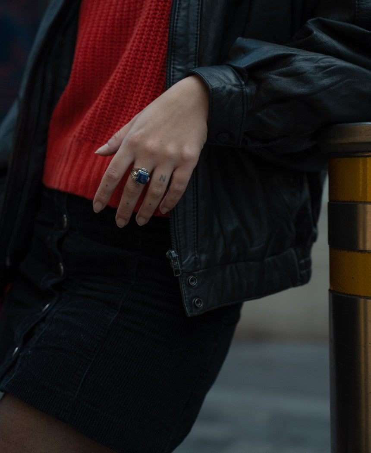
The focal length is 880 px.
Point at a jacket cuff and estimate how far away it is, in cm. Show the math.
Position in the image: (224, 104)
Opposite edges: (218, 65), (230, 145)
Size in pixels = √((230 − 218)² + (145 − 65)²) = 81 px
Physical size ≈ 8.8 cm
Depth = focal length × physical size / size in pixels = 880 × 8.8 / 81 = 95.6 cm
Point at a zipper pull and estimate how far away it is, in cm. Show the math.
Position in the image: (174, 262)
Opposite edges: (170, 250), (178, 276)
Size in pixels = √((178 − 170)² + (276 − 250)²) = 27 px
Physical size ≈ 3.1 cm
Depth = focal length × physical size / size in pixels = 880 × 3.1 / 27 = 101.0 cm
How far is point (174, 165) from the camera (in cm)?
92.5
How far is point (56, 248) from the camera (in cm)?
111.3
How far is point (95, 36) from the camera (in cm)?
111.9
